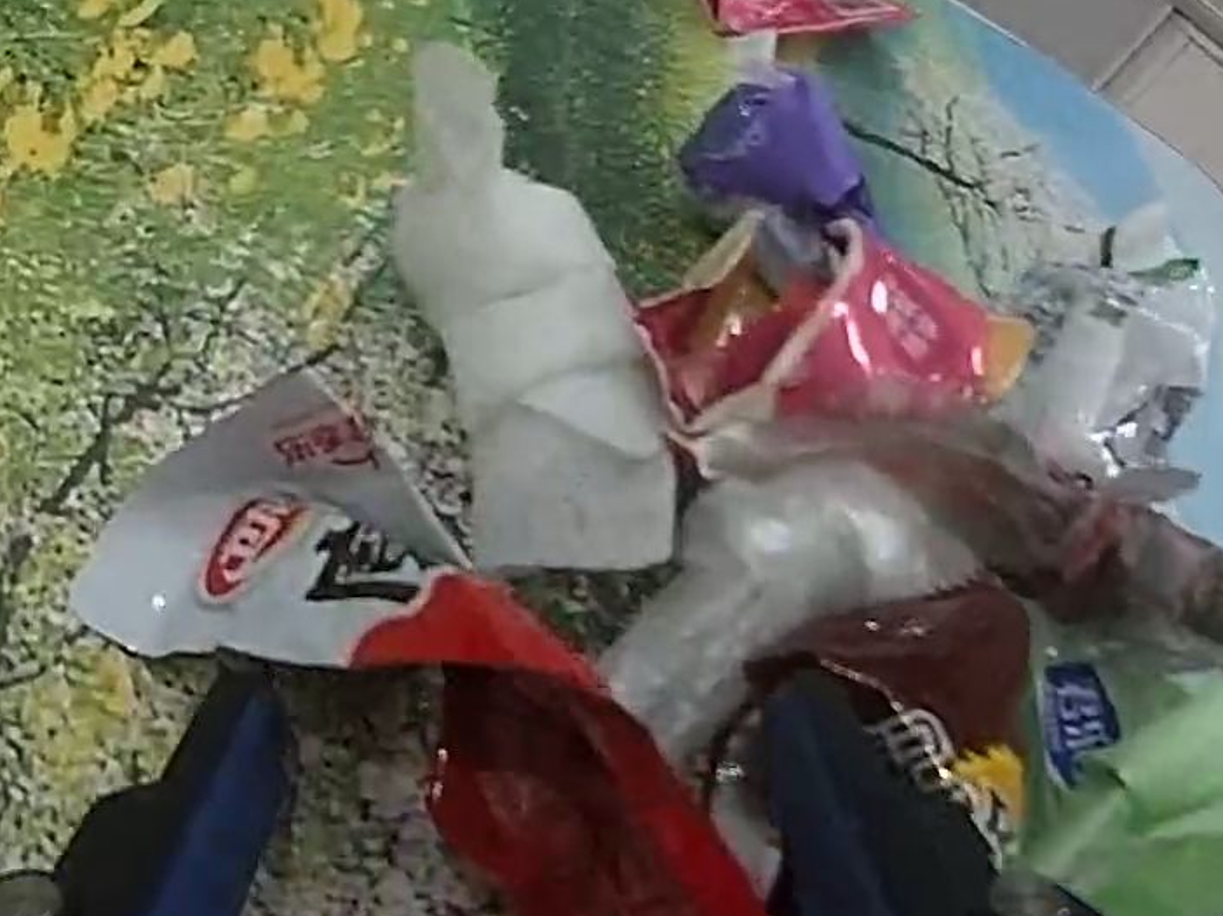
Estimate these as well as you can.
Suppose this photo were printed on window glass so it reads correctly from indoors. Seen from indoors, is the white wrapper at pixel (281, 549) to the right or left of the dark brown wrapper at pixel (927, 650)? Left
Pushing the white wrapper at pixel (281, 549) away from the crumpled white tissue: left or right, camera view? Left
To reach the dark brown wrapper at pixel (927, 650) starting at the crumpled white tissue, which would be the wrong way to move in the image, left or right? Left
